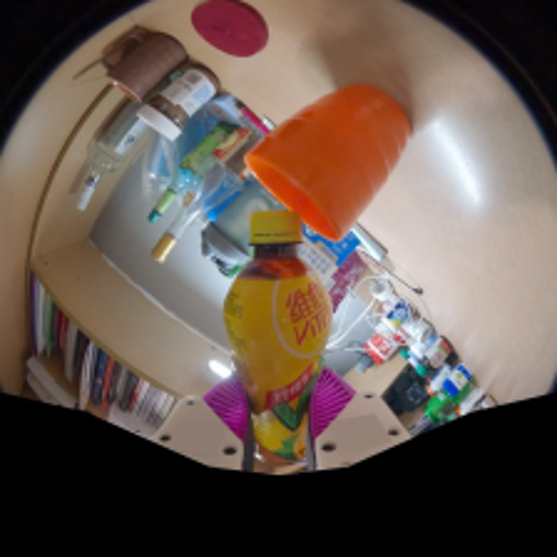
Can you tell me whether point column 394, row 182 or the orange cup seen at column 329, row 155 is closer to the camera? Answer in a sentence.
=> Of point column 394, row 182 and the orange cup seen at column 329, row 155, the one in front from the camera's view is the orange cup seen at column 329, row 155.
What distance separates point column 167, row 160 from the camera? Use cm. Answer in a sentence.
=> From the viewpoint of this photo, point column 167, row 160 is 33.3 cm away.
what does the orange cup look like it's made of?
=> plastic, by the look of it
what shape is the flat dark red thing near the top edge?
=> round, like a disc
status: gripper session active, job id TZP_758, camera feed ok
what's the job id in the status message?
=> TZP_758
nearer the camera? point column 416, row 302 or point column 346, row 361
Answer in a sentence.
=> The nearer to the camera, of point column 416, row 302 and point column 346, row 361, is point column 416, row 302.
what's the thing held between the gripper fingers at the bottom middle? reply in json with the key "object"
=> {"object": "bottled drink"}
